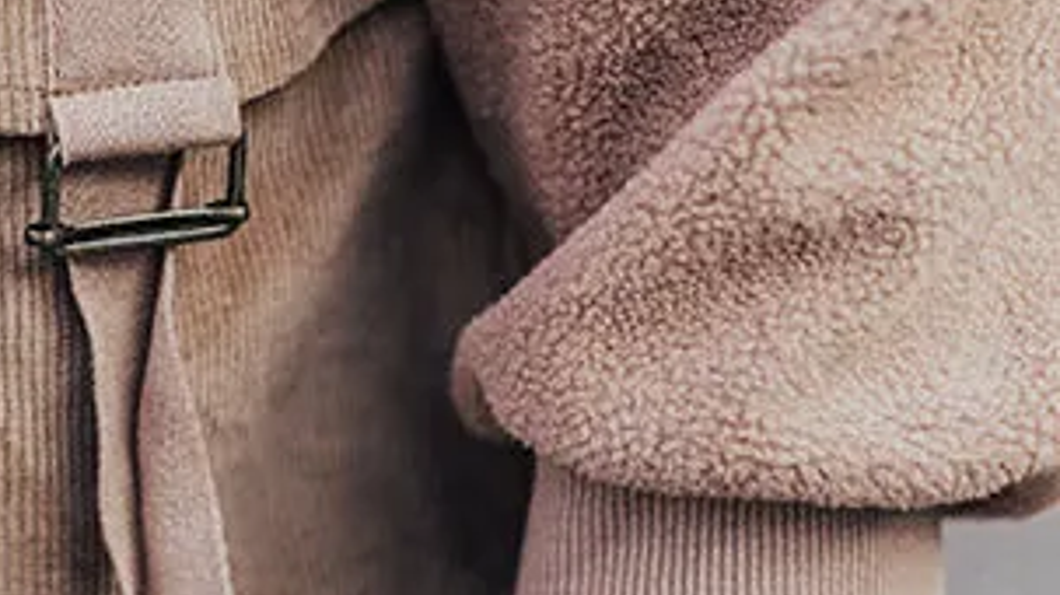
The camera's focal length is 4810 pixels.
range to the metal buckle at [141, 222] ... 73.7 cm
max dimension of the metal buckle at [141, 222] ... 3.4 cm
